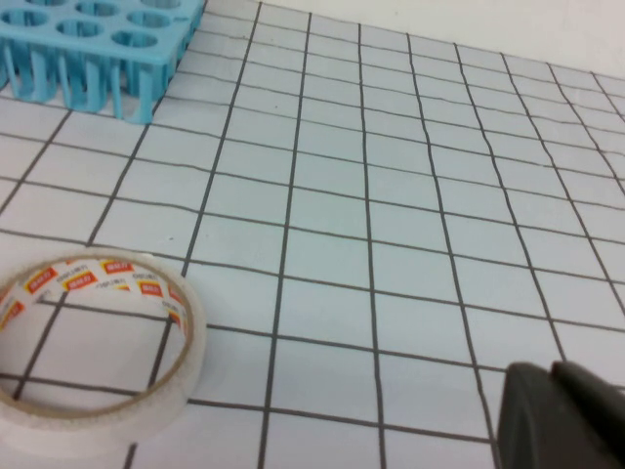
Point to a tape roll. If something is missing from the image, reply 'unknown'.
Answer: x=117, y=277
